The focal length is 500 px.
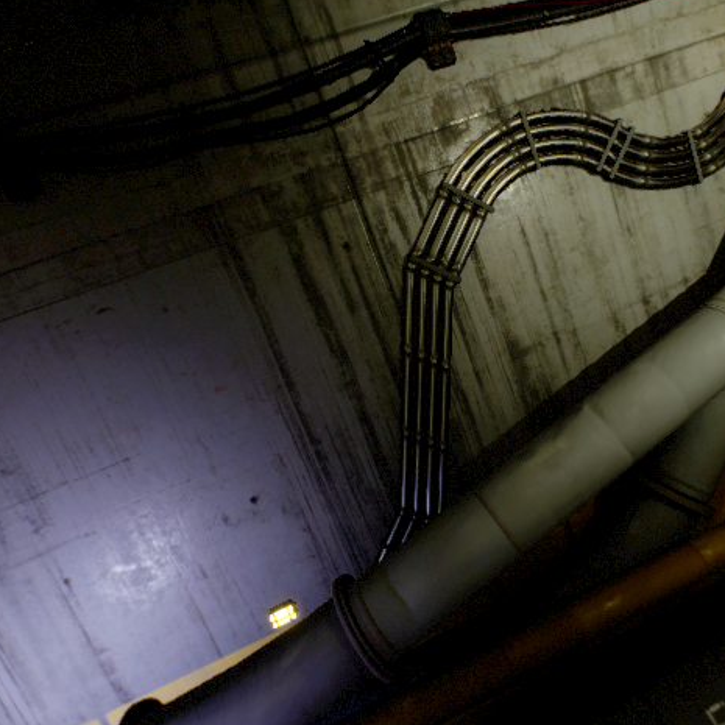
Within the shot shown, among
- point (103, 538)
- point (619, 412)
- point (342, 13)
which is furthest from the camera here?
point (103, 538)

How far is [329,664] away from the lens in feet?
9.70

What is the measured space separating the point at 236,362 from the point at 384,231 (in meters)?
1.47

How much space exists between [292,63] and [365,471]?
3092 millimetres

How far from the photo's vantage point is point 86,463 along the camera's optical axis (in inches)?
151

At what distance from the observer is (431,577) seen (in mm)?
2952

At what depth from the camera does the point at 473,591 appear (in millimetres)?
2995

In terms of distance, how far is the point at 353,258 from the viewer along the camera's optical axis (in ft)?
12.3

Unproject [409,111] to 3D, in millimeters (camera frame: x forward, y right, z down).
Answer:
(3607, 362, -1891)

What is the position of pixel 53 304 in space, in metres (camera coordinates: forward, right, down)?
(3.62, -2.07, -0.41)

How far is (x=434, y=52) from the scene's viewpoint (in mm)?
3491

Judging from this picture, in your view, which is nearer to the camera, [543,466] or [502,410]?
[543,466]

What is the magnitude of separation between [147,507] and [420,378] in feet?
7.28

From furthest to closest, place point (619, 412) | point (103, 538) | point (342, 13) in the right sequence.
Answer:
point (103, 538)
point (342, 13)
point (619, 412)

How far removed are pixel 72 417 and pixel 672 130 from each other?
5.17 meters

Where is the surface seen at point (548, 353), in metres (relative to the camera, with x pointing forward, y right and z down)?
(4.05, 1.57, -0.08)

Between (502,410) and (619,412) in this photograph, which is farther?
(502,410)

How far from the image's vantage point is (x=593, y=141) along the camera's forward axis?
3749 millimetres

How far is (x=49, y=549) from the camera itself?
391 centimetres

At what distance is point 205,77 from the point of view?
3.45m

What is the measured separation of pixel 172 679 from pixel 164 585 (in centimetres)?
77

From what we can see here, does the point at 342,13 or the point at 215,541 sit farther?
the point at 215,541

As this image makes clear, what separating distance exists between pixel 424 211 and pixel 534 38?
1602 millimetres
